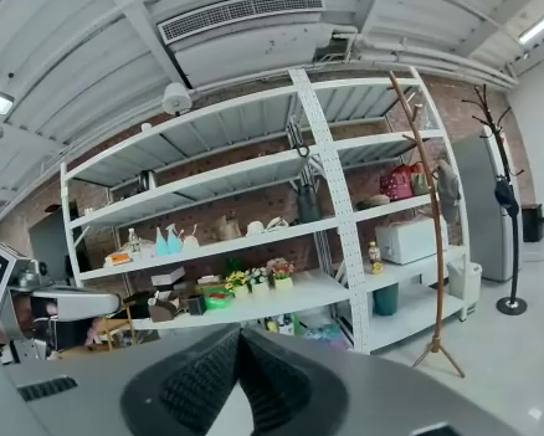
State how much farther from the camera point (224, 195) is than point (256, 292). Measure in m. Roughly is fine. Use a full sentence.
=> Point (224, 195) sits deeper in the scene than point (256, 292), by 0.3 meters.
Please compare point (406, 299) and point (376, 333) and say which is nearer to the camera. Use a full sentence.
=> In the depth comparison of point (406, 299) and point (376, 333), the closer one is point (376, 333).
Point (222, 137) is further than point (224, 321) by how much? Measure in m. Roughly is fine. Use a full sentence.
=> Measured from the camera, point (222, 137) sits behind point (224, 321) by 0.5 meters.
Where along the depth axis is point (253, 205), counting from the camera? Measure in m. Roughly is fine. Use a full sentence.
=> In camera coordinates, point (253, 205) has a depth of 1.7 meters.
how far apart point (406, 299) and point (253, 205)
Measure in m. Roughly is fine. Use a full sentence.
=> The distance separating point (406, 299) and point (253, 205) is roughly 1.6 meters.
